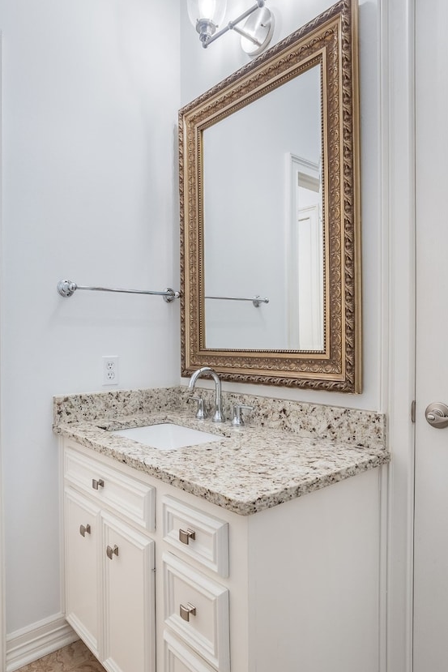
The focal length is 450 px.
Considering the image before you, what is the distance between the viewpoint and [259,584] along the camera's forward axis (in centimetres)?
93

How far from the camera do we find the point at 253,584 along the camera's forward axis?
923 mm

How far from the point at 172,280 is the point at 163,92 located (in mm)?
823

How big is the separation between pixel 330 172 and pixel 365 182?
4.6 inches

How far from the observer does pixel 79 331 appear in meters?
1.75

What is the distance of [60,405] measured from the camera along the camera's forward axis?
1682 mm

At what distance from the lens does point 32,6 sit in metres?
1.61

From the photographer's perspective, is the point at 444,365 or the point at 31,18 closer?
the point at 444,365

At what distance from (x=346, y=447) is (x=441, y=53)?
1080mm

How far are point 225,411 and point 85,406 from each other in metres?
0.54

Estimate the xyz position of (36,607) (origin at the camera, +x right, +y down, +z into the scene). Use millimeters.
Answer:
(-682, 988, 1639)

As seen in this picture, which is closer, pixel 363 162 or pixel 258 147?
pixel 363 162

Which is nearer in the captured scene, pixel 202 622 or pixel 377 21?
pixel 202 622

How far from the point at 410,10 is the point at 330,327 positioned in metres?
0.88

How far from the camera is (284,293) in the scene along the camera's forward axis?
5.17 feet

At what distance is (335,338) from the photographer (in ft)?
4.51

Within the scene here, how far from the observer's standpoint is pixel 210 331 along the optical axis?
1.88 m

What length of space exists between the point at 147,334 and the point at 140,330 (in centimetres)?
4

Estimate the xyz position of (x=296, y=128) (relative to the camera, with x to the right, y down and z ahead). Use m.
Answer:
(0.24, -0.69, 1.49)

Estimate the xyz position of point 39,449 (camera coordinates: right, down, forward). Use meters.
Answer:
(-0.68, 0.42, 1.65)

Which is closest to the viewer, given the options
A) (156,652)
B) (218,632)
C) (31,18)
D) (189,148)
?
(218,632)

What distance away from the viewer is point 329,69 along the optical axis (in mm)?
1366

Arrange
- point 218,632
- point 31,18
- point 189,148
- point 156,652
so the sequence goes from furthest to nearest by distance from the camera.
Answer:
1. point 189,148
2. point 31,18
3. point 156,652
4. point 218,632
